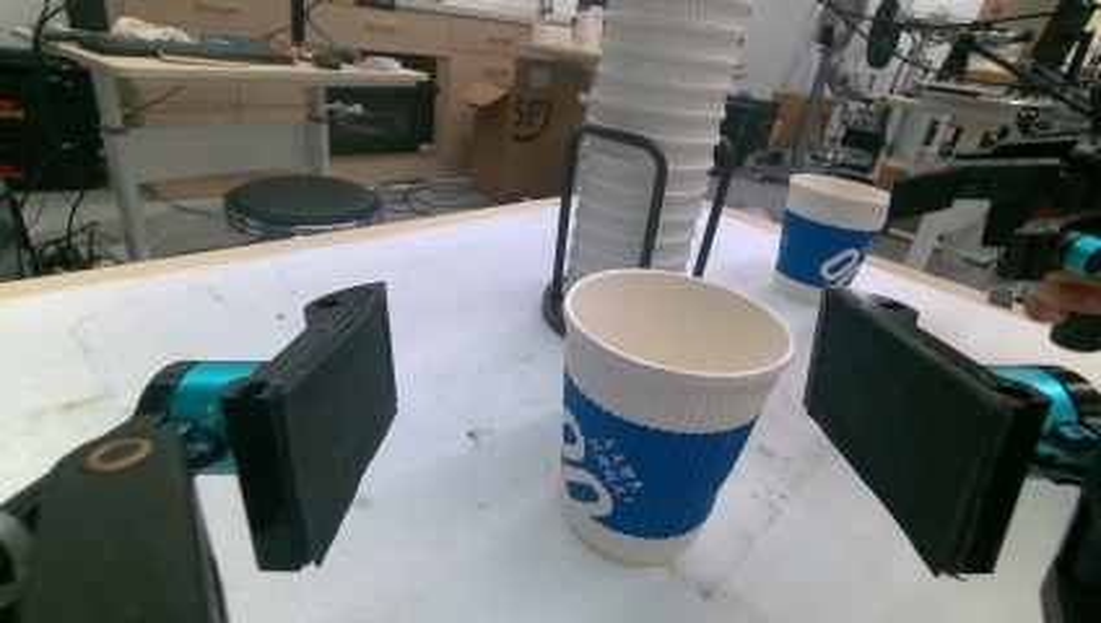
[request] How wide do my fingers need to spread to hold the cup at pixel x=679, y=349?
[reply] 63 mm
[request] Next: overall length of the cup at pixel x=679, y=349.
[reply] 108 mm
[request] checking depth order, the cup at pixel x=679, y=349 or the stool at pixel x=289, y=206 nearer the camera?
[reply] the cup
